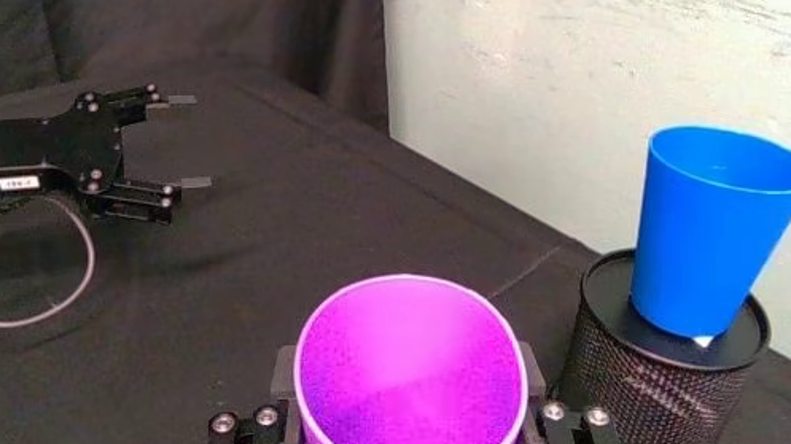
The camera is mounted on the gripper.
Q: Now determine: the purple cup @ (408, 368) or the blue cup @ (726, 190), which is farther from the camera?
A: the blue cup
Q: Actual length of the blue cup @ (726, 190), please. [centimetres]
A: 9 centimetres
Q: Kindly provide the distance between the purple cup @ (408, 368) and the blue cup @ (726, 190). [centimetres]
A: 15 centimetres
